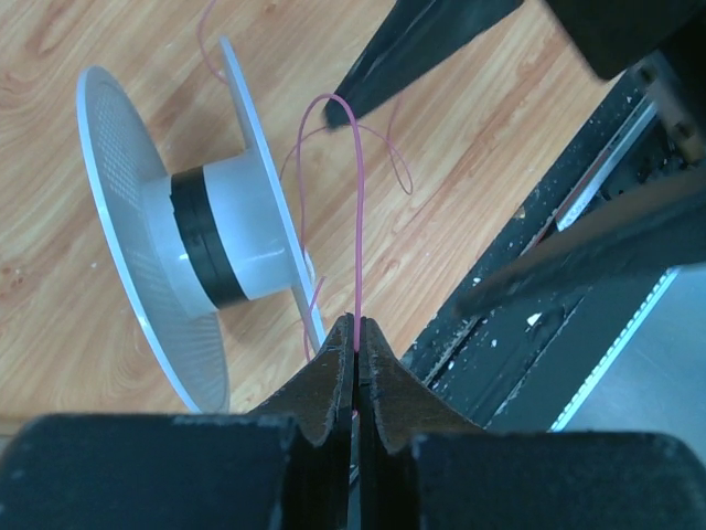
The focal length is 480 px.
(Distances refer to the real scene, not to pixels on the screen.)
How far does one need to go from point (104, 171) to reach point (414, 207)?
0.261m

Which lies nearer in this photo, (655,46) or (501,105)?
(655,46)

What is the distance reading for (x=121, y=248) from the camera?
0.175 metres

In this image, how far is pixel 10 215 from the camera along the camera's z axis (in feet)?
1.126

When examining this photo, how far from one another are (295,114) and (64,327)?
23.7 centimetres

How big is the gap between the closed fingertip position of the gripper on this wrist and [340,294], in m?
0.244

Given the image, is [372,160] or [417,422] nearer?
[417,422]

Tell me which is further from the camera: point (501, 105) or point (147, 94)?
point (501, 105)

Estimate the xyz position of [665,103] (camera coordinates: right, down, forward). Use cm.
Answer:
(9.4, -4.8, 14.0)

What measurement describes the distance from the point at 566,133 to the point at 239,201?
12.54 inches

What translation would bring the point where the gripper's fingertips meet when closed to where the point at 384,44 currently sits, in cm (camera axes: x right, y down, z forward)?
(0.7, -7.5, -2.7)

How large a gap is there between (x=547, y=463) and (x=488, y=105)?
1.367ft

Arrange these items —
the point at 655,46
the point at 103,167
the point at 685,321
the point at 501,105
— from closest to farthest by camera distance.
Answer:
the point at 655,46 < the point at 103,167 < the point at 501,105 < the point at 685,321

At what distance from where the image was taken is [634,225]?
0.106m

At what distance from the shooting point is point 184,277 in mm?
236

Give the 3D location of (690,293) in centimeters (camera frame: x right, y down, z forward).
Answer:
(32.5, 2.7, 45.0)

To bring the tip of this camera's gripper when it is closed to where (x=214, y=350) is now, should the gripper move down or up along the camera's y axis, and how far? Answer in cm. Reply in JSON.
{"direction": "down", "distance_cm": 3.1}

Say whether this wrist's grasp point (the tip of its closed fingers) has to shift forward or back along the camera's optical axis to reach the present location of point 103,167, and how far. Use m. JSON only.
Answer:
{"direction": "forward", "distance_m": 0.036}

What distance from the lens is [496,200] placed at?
414 mm

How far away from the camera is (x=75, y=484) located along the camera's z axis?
0.031 metres

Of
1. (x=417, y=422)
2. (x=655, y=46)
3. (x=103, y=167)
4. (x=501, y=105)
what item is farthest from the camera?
(x=501, y=105)

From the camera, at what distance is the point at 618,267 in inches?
4.40

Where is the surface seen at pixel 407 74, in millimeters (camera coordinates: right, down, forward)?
(16, -55, 139)

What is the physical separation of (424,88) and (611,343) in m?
0.288

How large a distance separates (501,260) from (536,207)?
0.059 m

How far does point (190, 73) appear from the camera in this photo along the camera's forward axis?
0.360 meters

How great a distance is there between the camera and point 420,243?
403mm
